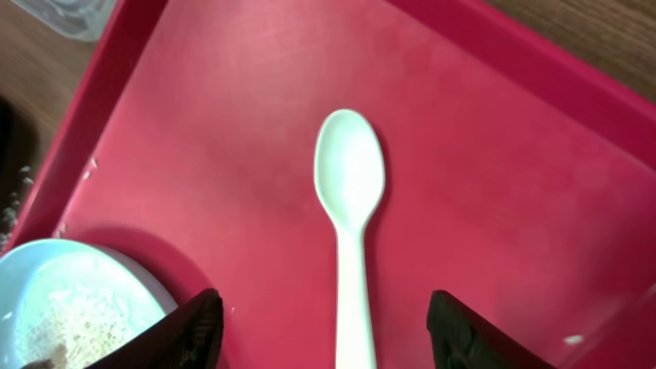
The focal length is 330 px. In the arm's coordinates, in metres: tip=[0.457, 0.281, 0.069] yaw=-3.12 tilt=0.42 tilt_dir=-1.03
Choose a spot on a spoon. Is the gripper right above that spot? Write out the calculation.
Spoon: pixel (350, 195)
Where the gripper would land: (356, 246)
Gap right in the image ≈ -0.004 m
Gap up in the image ≈ 0.025 m
Image right, in the arm's axes = (cos(yaw), sin(yaw)) = (cos(-3.12), sin(-3.12)) = (-1.000, -0.022)
Image up, in the arm's axes = (-sin(yaw), cos(yaw)) = (0.022, -1.000)
Move = gap right × image right + gap up × image up = -0.004 × (-1.000, -0.022) + 0.025 × (0.022, -1.000) = (0.005, -0.025) m
Goal = tip + move = (0.457, 0.281) + (0.005, -0.025) = (0.462, 0.256) m
Length of the move = √(0.005² + (-0.025)²) = 0.025 m
Lined up (within 0.02 m)? 0.025 ≥ 0.02, so no
